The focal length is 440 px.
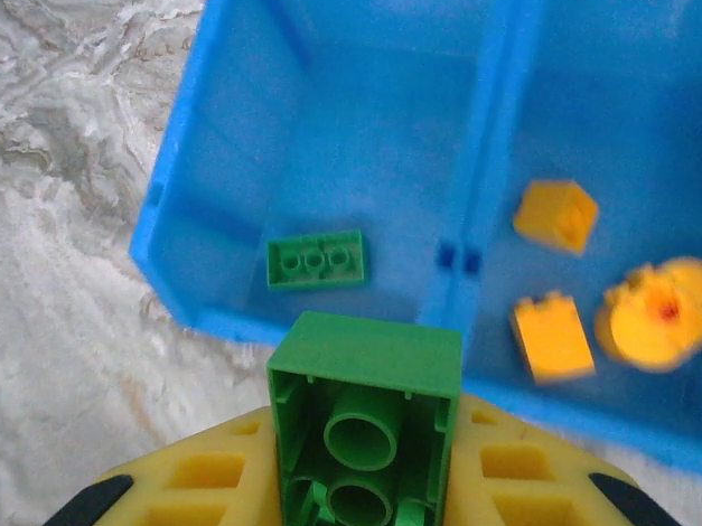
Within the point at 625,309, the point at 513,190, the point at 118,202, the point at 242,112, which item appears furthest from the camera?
the point at 118,202

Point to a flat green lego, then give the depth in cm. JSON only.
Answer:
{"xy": [317, 262], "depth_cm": 28.6}

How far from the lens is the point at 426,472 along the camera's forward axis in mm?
81

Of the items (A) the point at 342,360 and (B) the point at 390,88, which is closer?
(A) the point at 342,360

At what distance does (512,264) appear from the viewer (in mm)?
276

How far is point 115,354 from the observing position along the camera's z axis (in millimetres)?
331

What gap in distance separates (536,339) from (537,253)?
6.2 cm

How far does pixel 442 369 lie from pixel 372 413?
14 mm

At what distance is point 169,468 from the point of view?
66mm

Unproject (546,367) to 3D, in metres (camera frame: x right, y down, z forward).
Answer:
(0.106, 0.057, 0.235)

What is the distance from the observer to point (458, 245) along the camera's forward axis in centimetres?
17.7

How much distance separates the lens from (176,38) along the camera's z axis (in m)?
0.361

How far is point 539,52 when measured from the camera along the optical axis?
0.277m

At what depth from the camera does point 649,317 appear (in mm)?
227

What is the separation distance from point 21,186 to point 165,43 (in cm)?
17.4

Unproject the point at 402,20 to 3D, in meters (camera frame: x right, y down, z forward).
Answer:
(0.033, -0.156, 0.279)

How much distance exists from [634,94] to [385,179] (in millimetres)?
167

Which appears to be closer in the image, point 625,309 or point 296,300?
point 625,309
